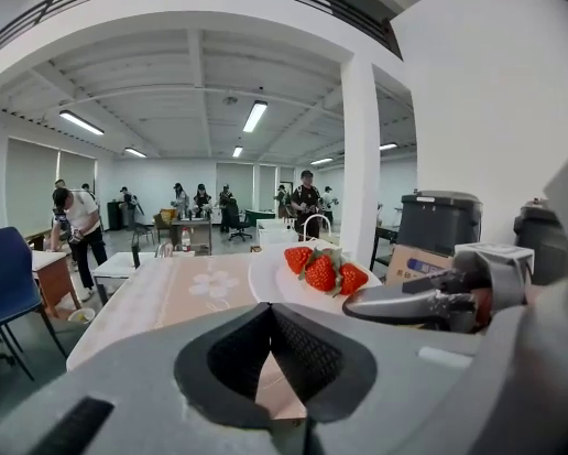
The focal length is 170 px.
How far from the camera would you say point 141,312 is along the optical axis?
13.35 inches

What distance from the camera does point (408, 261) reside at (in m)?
0.936

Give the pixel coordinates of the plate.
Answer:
[275, 271]

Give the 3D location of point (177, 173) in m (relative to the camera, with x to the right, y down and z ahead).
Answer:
(-3.348, -1.716, 4.490)

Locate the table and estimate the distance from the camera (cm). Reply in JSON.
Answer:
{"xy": [176, 290], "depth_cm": 47.3}

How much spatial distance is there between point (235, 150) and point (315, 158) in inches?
96.59

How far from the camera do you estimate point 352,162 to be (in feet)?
4.478

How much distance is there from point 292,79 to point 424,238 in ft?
8.127

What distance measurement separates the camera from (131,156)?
12.548 ft

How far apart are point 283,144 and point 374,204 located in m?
4.044

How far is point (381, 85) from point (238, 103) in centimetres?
228.4

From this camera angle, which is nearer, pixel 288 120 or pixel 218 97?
pixel 218 97

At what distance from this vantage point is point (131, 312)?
1.067ft

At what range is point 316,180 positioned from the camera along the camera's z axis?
5189mm

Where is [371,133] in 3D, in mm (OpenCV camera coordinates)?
(770, -802, 1243)

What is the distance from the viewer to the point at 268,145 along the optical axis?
4855 millimetres

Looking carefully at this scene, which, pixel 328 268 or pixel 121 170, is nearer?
pixel 328 268

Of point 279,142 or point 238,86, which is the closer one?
point 238,86

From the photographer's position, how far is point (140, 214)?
4.244 metres
